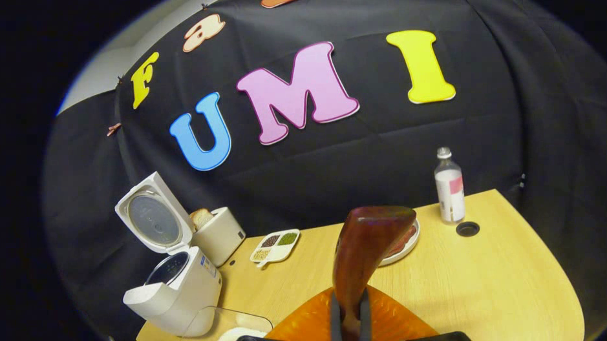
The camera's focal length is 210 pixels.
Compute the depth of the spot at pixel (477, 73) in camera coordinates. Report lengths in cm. 41.8 centimeters, roughly.
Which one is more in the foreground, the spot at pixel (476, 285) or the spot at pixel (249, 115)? The nearer one is the spot at pixel (476, 285).
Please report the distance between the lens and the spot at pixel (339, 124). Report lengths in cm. 62.0 centimeters or so.
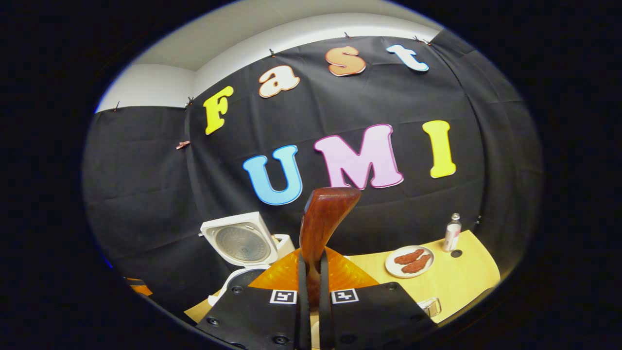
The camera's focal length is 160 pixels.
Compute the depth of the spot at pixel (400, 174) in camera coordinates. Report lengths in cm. 62.6 centimeters, roughly.
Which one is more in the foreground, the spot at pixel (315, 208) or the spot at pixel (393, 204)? The nearer one is the spot at pixel (315, 208).
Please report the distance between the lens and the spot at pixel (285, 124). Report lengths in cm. 73.9 centimeters or so.
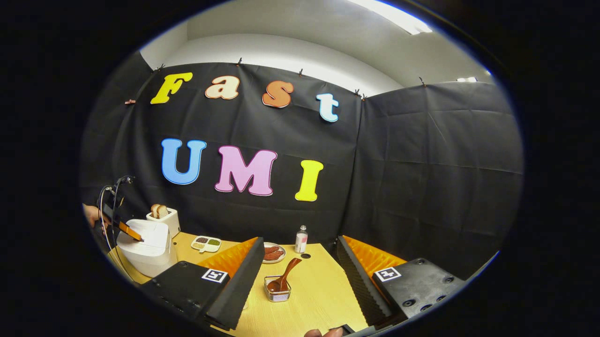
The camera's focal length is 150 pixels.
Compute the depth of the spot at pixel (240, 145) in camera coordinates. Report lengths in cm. 84.7 centimeters, roughly.
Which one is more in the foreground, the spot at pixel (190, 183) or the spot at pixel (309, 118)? The nearer one is the spot at pixel (190, 183).
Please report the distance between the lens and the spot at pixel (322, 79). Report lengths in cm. 114.6 centimeters or so.
